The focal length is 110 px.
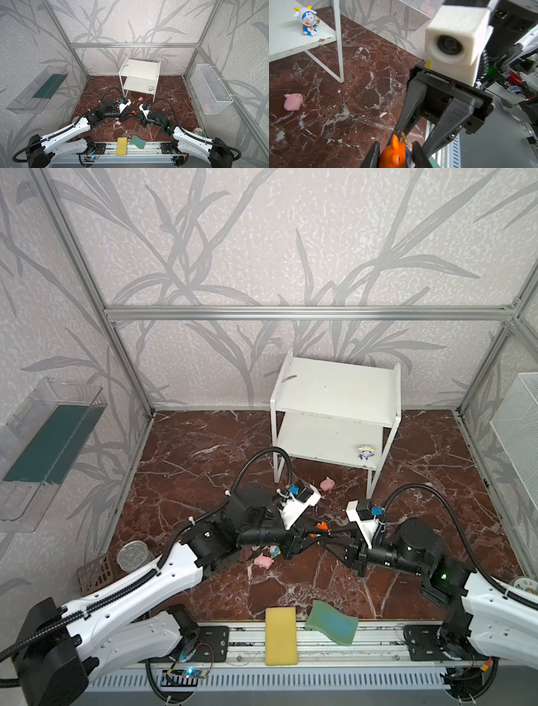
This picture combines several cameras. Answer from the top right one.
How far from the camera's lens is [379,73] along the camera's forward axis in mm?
446

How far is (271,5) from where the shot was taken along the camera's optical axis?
0.713 feet

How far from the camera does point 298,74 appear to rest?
0.314m

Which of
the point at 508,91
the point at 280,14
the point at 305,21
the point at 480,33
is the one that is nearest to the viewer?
the point at 480,33

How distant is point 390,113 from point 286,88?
30.6 centimetres

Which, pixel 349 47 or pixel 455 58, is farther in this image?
pixel 349 47

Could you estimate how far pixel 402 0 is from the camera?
1.526 feet

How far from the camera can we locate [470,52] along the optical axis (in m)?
0.069

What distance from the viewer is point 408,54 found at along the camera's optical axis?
2.028ft

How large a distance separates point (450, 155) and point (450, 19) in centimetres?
39.2

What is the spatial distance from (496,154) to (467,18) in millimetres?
549

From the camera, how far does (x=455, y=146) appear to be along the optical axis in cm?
37.3

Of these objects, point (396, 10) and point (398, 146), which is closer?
point (398, 146)

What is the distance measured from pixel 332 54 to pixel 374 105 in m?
0.263

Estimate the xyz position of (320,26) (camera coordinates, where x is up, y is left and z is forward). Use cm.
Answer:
(12.4, 19.1, 23.7)

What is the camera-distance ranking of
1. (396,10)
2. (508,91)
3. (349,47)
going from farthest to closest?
(508,91) → (396,10) → (349,47)

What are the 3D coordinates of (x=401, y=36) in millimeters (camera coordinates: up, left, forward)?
(272, 15, 665)

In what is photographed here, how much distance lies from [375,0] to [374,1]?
0.041 feet

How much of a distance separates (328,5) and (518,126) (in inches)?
48.54

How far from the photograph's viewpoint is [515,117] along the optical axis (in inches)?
24.33

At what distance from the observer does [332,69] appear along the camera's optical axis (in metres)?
0.371

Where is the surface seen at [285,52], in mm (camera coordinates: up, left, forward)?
(51, 201, 170)

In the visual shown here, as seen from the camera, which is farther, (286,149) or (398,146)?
(286,149)
